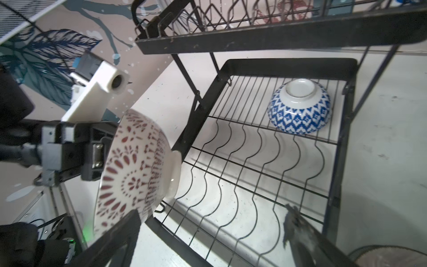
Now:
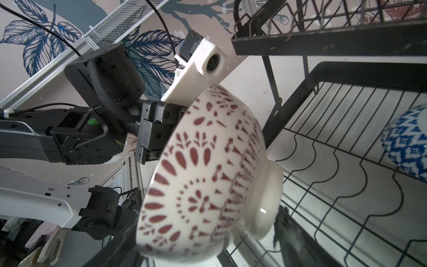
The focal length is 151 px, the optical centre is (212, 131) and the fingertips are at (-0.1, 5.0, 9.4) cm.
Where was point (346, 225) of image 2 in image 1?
[252, 176]
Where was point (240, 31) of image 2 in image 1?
[141, 33]
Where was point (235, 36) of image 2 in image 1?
[138, 38]
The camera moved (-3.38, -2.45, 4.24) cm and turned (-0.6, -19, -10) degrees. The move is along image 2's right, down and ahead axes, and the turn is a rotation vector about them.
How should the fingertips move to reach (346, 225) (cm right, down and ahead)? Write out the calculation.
Match in image 1: (252, 176)
Lens distortion: small
With the camera's turn undone = (252, 176) rotated by (0.6, 19, 10) degrees = (302, 193)
Disparity in x = 302 - 346 = -44 px
Pixels from centre = 302 - 212 = 90 px
Depth = (focal length × move right - pixels from centre × move ahead) / disparity = (151 × (-3.38) - 90 × 4.24) / (-44) = (-510.38 - 381.6) / (-44) = -891.98 / (-44) = 20.3 cm
Right of the camera ≈ 18.1 cm
Down from the camera ≈ 12.0 cm
From the fingertips = (right, down, depth) - fingertips = (18.1, 12.0, 20.3) - (-0.1, 5.0, 9.4) = (18.2, 7.0, 10.9) cm
Between the fingers? no
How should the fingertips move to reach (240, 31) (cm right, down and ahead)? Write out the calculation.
Match in image 1: (141, 33)
Lens distortion: small
With the camera's turn undone = (141, 33) rotated by (0.6, 19, 10) degrees = (212, 32)
Disparity in x = 212 - 240 = -28 px
Pixels from centre = 212 - 212 = 0 px
Depth = (focal length × move right - pixels from centre × move ahead) / disparity = (151 × (-3.38) - 0 × 4.24) / (-28) = (-510.38 - 0) / (-28) = -510.38 / (-28) = 18.2 cm
Right of the camera ≈ 3.3 cm
Down from the camera ≈ -11.3 cm
From the fingertips = (right, down, depth) - fingertips = (3.3, -11.3, 18.2) - (-0.1, 5.0, 9.4) = (3.4, -16.3, 8.8) cm
Between the fingers? no
